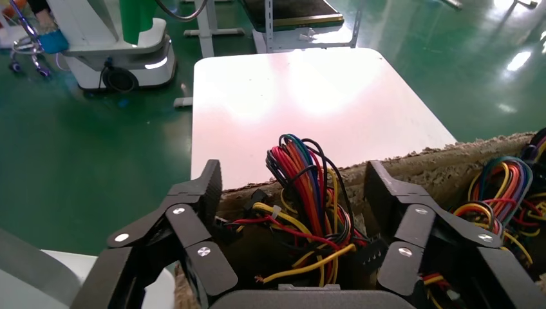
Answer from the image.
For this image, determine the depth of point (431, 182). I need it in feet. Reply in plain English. The distance between the lens and point (431, 182) is 0.7 ft.
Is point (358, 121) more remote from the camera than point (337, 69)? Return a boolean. False
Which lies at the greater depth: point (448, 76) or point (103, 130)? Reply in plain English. Depth comparison of point (448, 76) and point (103, 130): the farther is point (448, 76).
